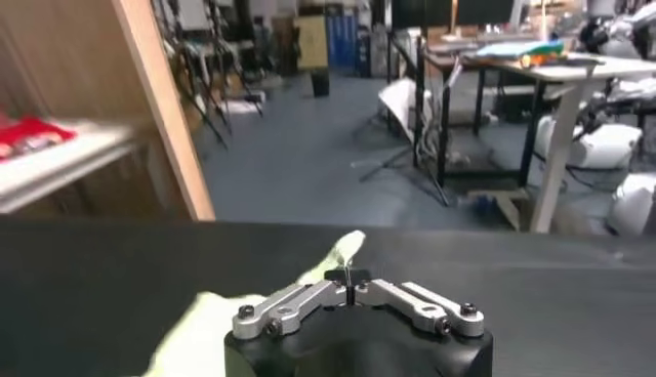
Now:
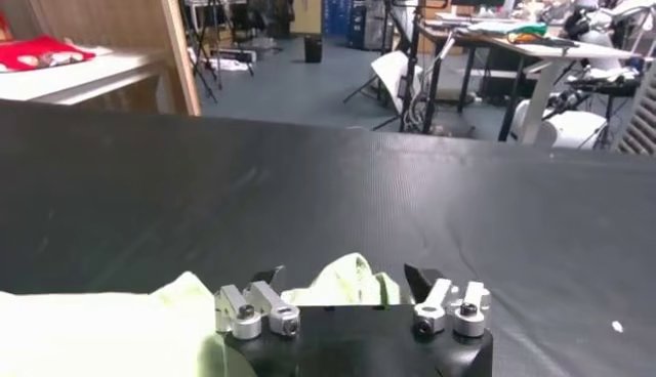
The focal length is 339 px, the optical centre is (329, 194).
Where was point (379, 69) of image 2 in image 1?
[388, 100]
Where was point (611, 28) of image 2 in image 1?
[633, 35]
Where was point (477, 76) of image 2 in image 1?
[490, 94]
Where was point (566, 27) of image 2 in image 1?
[582, 38]
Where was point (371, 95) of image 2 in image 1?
[382, 126]
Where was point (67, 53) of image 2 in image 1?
[44, 136]
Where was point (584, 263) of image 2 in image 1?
out of view
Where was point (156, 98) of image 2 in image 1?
[149, 170]
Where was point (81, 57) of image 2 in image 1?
[59, 139]
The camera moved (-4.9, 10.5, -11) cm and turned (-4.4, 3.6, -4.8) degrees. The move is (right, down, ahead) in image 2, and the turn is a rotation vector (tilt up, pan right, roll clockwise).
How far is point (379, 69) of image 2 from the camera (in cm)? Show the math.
In image 1: (388, 100)
Lens distortion: small
Without the rotation = (388, 100) rotated by (4.4, -3.6, 4.8) degrees = (376, 77)
Shift in y = 77 - 69 = 8 px, too small to triangulate
Estimated depth ~ 295.2 cm
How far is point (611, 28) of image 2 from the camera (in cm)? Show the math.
In image 1: (633, 35)
Lens distortion: small
Without the rotation = (633, 35) rotated by (4.4, -3.6, 4.8) degrees = (619, 37)
Shift in y = 37 - 28 = 9 px, too small to triangulate
Estimated depth ~ 191.5 cm
